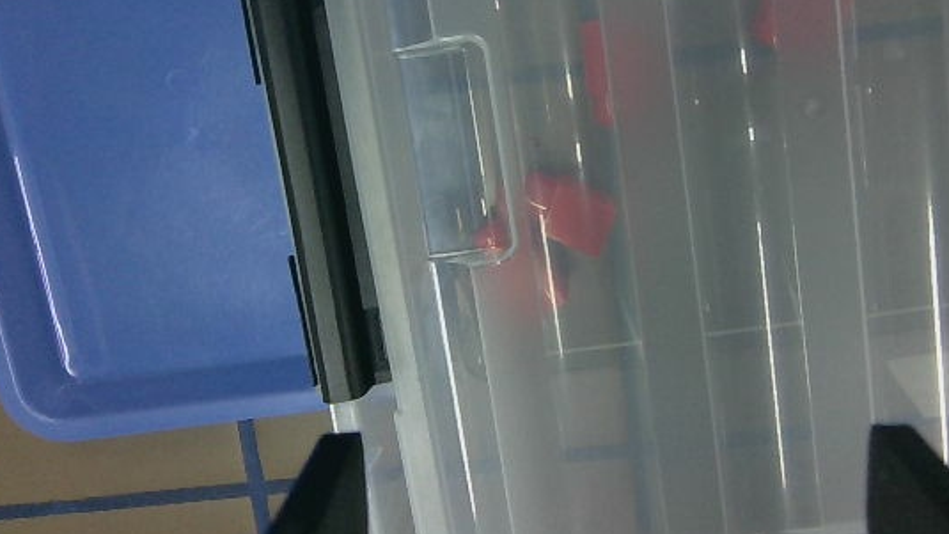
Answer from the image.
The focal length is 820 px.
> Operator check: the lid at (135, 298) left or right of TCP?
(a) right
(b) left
b
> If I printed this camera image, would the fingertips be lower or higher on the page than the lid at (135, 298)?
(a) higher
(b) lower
b
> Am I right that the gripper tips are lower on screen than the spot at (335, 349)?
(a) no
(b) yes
b
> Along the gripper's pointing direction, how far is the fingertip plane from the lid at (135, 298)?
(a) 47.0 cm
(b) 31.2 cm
b
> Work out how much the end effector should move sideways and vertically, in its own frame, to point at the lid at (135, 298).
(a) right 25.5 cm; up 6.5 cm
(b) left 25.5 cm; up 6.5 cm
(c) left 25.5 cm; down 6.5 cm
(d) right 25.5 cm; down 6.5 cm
c
